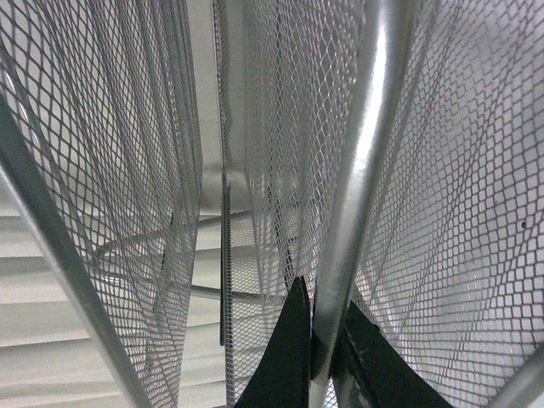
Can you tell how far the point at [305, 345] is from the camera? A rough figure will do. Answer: 70 millimetres
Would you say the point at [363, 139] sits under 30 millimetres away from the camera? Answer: no
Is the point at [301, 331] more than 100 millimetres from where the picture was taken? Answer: no
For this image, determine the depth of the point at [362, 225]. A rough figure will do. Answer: 67 millimetres
